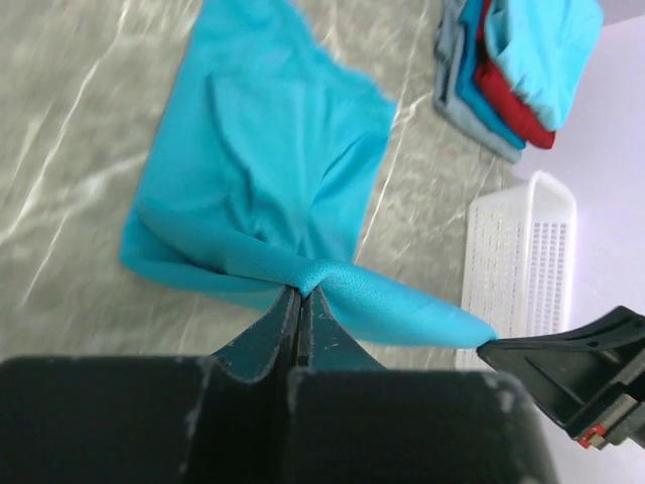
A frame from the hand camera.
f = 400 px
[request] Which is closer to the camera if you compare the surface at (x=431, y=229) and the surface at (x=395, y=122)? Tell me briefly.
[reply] Looks like the surface at (x=395, y=122).
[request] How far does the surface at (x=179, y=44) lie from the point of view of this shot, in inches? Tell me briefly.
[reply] About 10.9 inches.
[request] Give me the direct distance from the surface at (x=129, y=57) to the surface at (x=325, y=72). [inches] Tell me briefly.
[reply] Roughly 7.0 inches in a straight line.
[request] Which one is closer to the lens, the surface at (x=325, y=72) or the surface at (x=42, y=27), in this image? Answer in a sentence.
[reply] It's the surface at (x=42, y=27).
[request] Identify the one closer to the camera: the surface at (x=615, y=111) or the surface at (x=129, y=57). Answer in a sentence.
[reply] The surface at (x=129, y=57) is the nearer one.
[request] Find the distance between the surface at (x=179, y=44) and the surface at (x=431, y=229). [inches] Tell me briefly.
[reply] Around 15.2 inches.
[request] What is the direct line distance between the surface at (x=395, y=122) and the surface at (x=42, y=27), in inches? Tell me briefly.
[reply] roughly 13.8 inches
